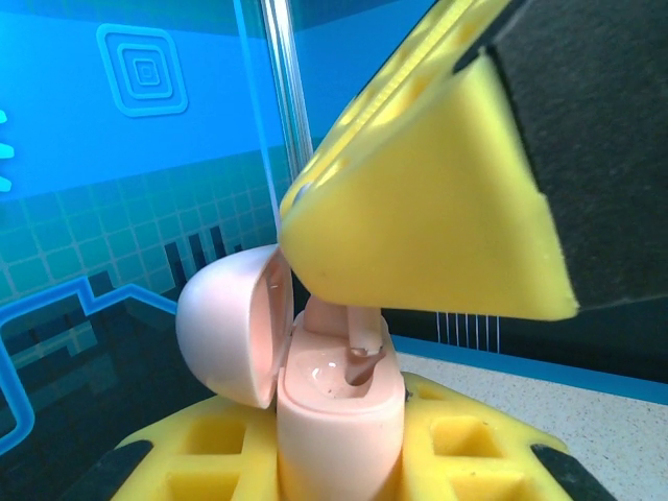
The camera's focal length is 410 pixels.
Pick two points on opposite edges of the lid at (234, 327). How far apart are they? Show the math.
True span ≈ 2.6 cm
Opposite edges: (234, 254), (234, 400)
Apparent span = 400 - 254 = 146 px
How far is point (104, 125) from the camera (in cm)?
51.7
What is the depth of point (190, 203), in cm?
62.6
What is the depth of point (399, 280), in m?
0.057
